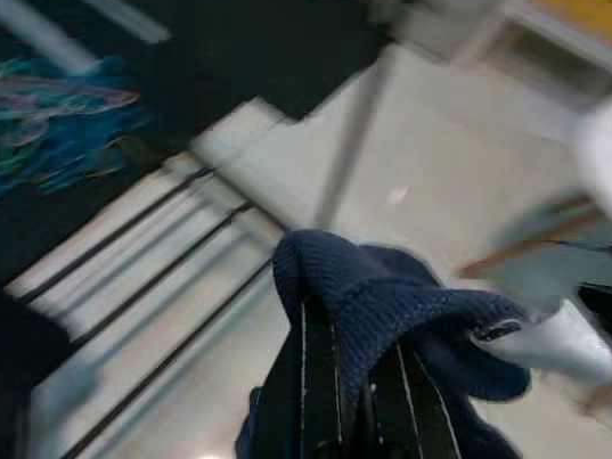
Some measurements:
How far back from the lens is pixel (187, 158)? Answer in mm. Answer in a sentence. Pixel (187, 158) appears at a camera distance of 985 millimetres.
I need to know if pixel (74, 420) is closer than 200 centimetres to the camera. yes
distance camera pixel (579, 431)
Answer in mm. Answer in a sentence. In camera coordinates, pixel (579, 431) has a depth of 862 millimetres.
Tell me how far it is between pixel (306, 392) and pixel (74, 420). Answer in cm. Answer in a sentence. distance from pixel (306, 392) to pixel (74, 420) is roughly 77.0 centimetres
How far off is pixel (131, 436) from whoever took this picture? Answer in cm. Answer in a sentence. Looking through the camera, pixel (131, 436) is about 70.2 centimetres away.
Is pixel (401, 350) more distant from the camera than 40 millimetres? yes
